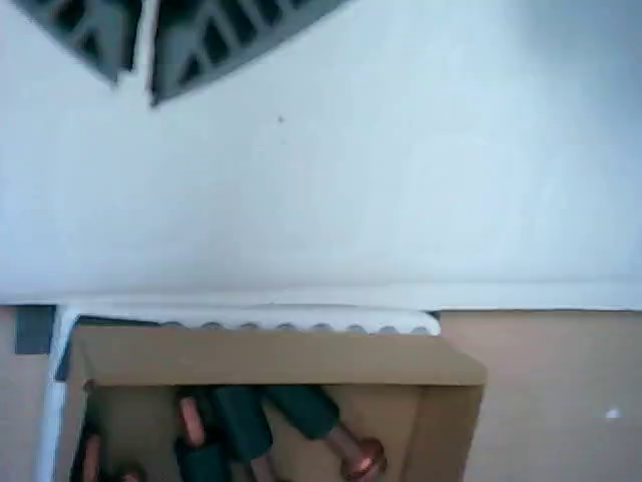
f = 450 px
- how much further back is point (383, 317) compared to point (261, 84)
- About 33 mm.
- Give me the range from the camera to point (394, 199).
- About 242 mm.
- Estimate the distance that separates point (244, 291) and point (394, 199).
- About 93 mm.
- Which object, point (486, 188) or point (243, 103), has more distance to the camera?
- Point (486, 188).
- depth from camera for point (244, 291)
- About 234 mm.
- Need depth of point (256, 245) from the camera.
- About 227 mm.
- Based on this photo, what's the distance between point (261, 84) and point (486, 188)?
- About 133 mm.
